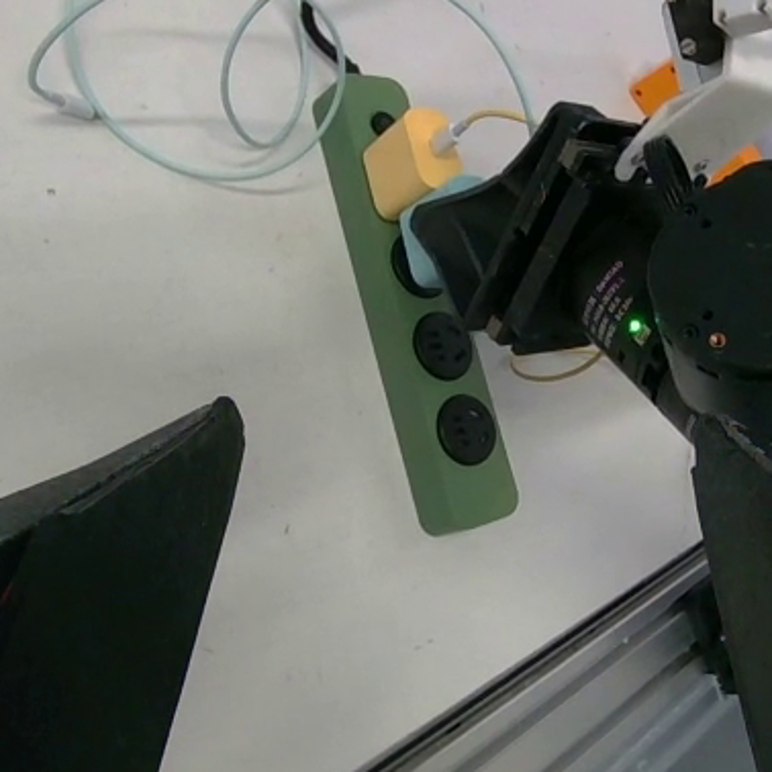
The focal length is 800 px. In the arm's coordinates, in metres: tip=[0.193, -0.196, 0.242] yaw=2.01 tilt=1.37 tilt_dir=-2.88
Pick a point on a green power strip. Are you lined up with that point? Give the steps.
Green power strip: at (444, 419)
Going straight down, the gripper lands at: (103, 559)
Offset right in the image ≈ 0.138 m
Offset up in the image ≈ 0.080 m
Image right, in the arm's axes = (cos(yaw), sin(yaw)) = (cos(2.01), sin(2.01)) = (-0.425, 0.905)
Image up, in the arm's axes = (-sin(yaw), cos(yaw)) = (-0.905, -0.425)
Move = offset right · image right + offset up · image up = 0.138 · (-0.425, 0.905) + 0.080 · (-0.905, -0.425) = (-0.131, 0.091) m
New position = tip + move = (0.193, -0.196) + (-0.131, 0.091) = (0.062, -0.105) m
Distance to move = √((-0.131)² + 0.091²) = 0.160 m
Lined up (within 0.02 m)? 0.160 ≥ 0.02, so no
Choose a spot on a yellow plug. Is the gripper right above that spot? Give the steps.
Yellow plug: at (403, 168)
Going straight down, the gripper lands at: (103, 559)
Offset right in the image ≈ 0.083 m
Offset up in the image ≈ 0.188 m
Image right, in the arm's axes = (cos(yaw), sin(yaw)) = (cos(2.01), sin(2.01)) = (-0.425, 0.905)
Image up, in the arm's axes = (-sin(yaw), cos(yaw)) = (-0.905, -0.425)
Move = offset right · image right + offset up · image up = 0.083 · (-0.425, 0.905) + 0.188 · (-0.905, -0.425) = (-0.205, -0.005) m
New position = tip + move = (0.193, -0.196) + (-0.205, -0.005) = (-0.012, -0.201) m
Distance to move = √((-0.205)² + (-0.005)²) = 0.205 m
Lined up (within 0.02 m)? 0.205 ≥ 0.02, so no
